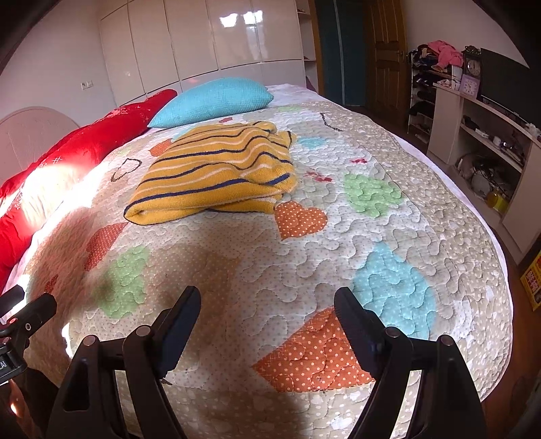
[INFO] depth of the spot at (376,160): 29 centimeters
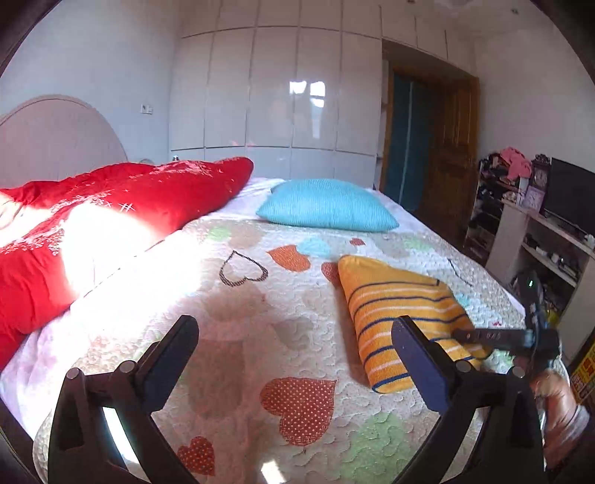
[INFO] depth of the spot at (265,144): 197 centimeters
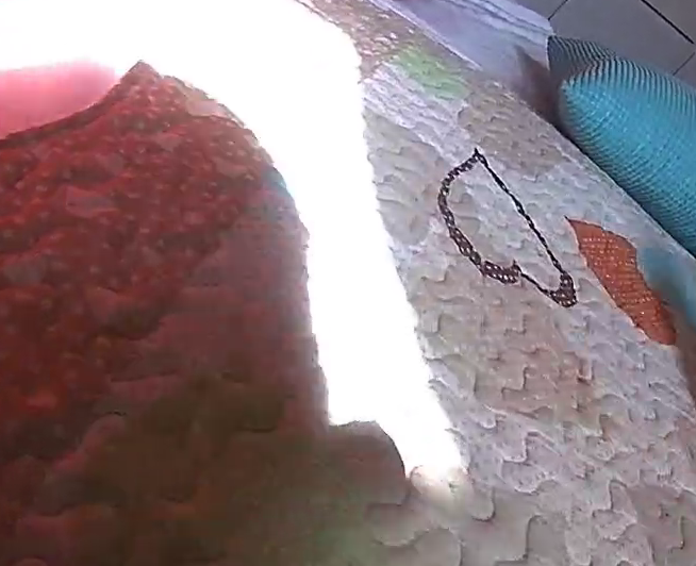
[INFO] depth of the spot at (94,251): 19 centimeters
